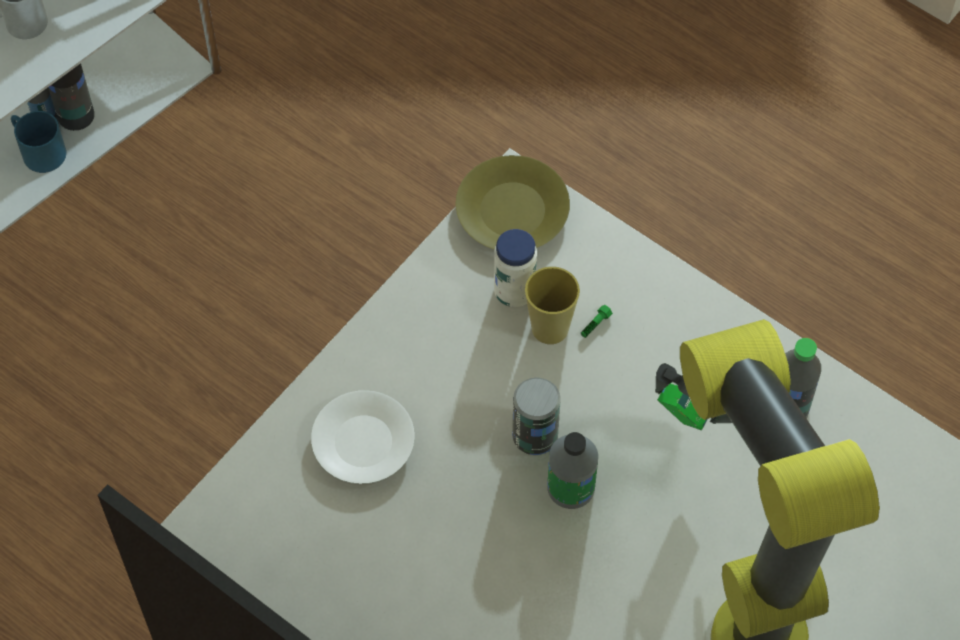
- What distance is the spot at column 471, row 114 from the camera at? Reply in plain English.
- I'd estimate 4.41 m.
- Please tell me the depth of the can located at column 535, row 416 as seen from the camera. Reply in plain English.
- 2.94 m, roughly.
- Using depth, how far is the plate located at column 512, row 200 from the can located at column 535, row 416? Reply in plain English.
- Straight line: 0.44 m.
